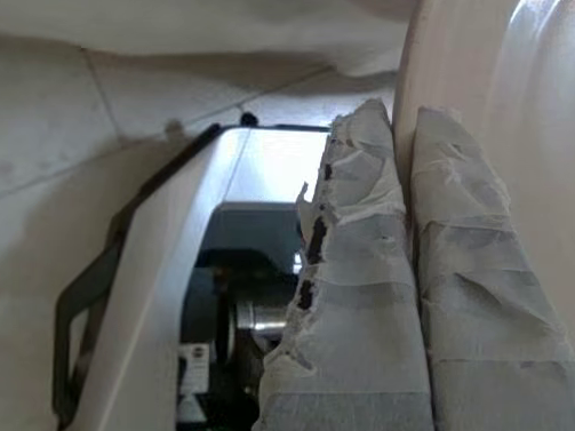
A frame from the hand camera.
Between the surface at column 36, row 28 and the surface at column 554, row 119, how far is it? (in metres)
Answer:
0.604 metres
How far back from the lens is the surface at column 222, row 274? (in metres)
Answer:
0.913 metres
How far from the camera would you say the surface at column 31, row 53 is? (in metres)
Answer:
1.000 metres
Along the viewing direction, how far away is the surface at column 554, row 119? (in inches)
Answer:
6.2 inches
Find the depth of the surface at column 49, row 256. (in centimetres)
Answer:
103.9 centimetres
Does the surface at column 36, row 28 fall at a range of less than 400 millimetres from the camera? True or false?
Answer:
False
